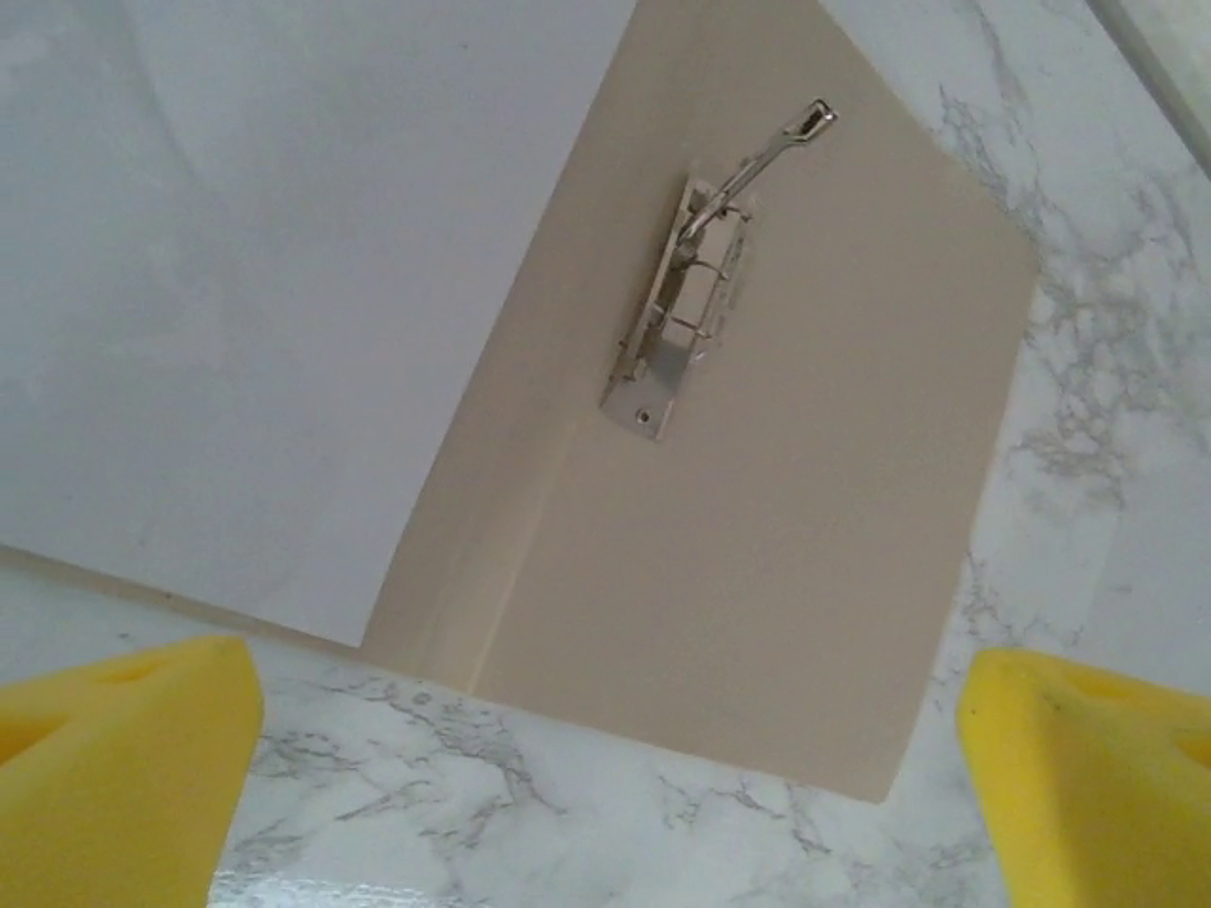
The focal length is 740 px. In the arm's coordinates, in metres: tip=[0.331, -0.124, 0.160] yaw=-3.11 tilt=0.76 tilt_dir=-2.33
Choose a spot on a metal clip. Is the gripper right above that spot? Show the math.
Metal clip: at (678, 320)
Going straight down, the gripper lands at: (336, 545)
Error right in the image ≈ 0.117 m
Error up in the image ≈ 0.075 m
Image right, in the arm's axes = (cos(yaw), sin(yaw)) = (cos(-3.11), sin(-3.11)) = (-1.000, -0.032)
Image up, in the arm's axes = (-sin(yaw), cos(yaw)) = (0.032, -1.000)
Move = error right × image right + error up × image up = 0.117 × (-1.000, -0.032) + 0.075 × (0.032, -1.000) = (-0.115, -0.079) m
New position = tip + move = (0.331, -0.124) + (-0.115, -0.079) = (0.216, -0.203) m
Length of the move = √((-0.115)² + (-0.079)²) = 0.140 m
Lined up (within 0.02 m)? 0.140 ≥ 0.02, so no
